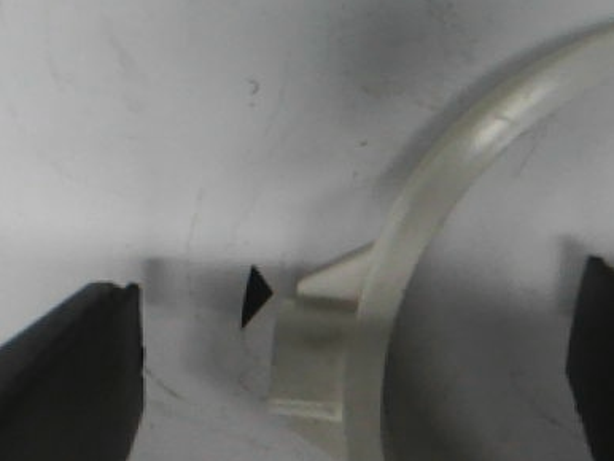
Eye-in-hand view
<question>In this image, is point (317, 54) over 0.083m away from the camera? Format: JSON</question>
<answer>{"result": true}</answer>
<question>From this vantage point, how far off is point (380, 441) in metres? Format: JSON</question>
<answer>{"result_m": 0.121}</answer>
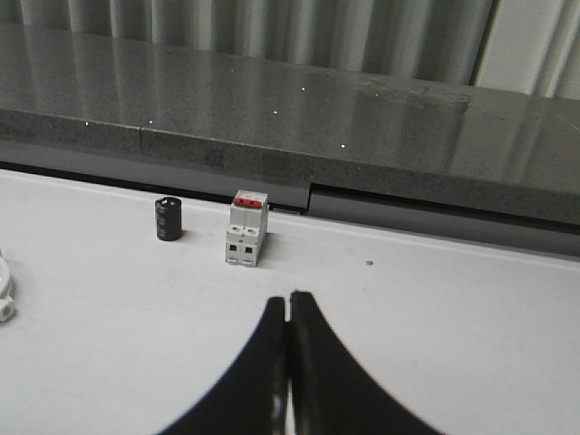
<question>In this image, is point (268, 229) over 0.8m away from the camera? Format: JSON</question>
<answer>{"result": false}</answer>
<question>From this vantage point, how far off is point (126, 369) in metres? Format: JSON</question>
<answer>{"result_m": 0.363}</answer>
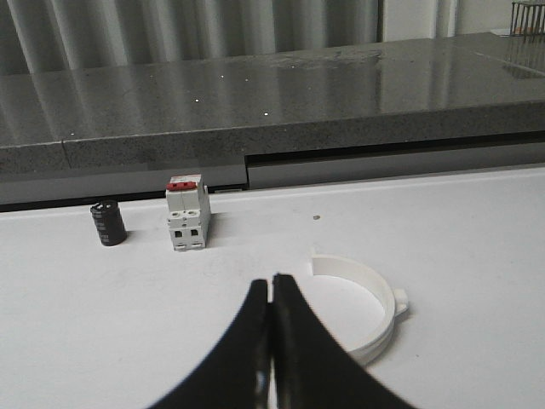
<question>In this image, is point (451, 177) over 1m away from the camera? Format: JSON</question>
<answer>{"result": false}</answer>
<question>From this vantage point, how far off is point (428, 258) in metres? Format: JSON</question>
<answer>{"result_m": 0.419}</answer>
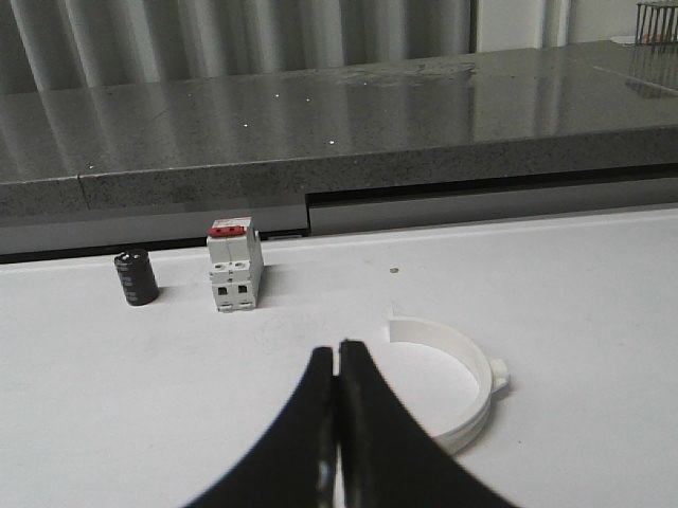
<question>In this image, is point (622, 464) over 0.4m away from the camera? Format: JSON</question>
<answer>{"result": false}</answer>
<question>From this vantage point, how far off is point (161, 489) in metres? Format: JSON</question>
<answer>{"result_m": 0.309}</answer>
